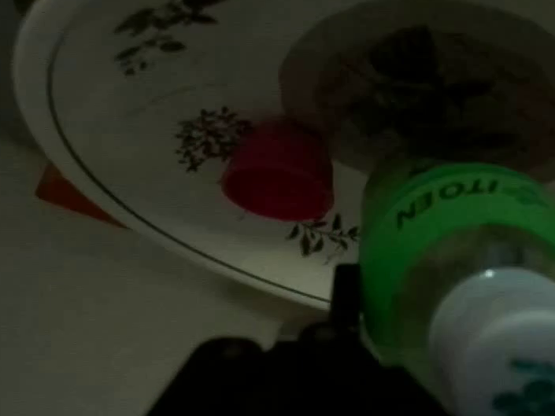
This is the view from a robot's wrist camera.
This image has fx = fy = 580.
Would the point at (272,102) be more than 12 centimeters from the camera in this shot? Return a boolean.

true

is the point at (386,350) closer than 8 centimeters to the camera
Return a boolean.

false

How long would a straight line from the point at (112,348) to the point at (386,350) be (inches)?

Looks like 16.6 inches.

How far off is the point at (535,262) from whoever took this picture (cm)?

It's roughly 12.9 centimeters from the lens.

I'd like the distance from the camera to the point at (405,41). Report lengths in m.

Looks like 0.231 meters.

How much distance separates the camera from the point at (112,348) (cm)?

52.4 centimeters.

